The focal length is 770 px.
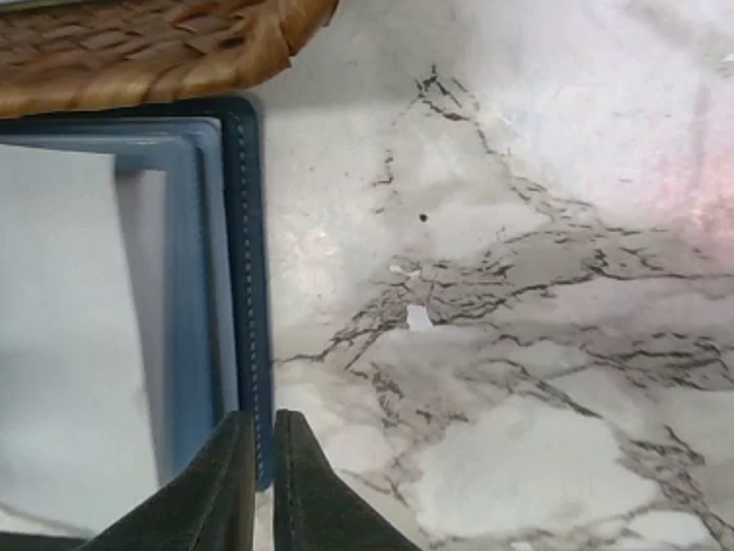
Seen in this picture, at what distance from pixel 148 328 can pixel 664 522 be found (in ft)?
0.434

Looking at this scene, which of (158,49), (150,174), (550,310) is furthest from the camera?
(550,310)

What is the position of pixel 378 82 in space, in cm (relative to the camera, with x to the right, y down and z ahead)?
(0.2, -4.1, 16.8)

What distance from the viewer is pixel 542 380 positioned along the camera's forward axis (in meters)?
0.183

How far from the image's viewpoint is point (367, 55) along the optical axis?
0.166 metres

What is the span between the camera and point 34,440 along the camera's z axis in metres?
0.186

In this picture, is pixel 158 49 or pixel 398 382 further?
pixel 398 382

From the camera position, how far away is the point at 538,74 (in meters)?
0.162

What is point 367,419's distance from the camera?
19.4 centimetres

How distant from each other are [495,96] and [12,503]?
0.539 ft

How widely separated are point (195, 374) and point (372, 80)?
77mm

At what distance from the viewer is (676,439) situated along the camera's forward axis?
0.595ft

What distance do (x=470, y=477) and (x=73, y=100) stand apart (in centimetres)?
13.7

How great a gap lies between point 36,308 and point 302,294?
63 millimetres

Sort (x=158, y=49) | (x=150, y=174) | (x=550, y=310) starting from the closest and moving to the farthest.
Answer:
(x=158, y=49), (x=150, y=174), (x=550, y=310)

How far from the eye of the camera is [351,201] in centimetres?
17.7

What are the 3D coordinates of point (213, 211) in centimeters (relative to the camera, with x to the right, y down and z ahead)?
(-3.3, -1.4, 16.2)

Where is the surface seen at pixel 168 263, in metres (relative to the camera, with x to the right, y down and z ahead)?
(-0.043, -0.002, 0.164)

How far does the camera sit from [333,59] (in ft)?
0.550

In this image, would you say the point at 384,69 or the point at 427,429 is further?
the point at 427,429

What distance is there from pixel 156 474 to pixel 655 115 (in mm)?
136

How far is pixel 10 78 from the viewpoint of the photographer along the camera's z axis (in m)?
0.108

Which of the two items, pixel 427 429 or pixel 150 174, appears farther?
pixel 427 429
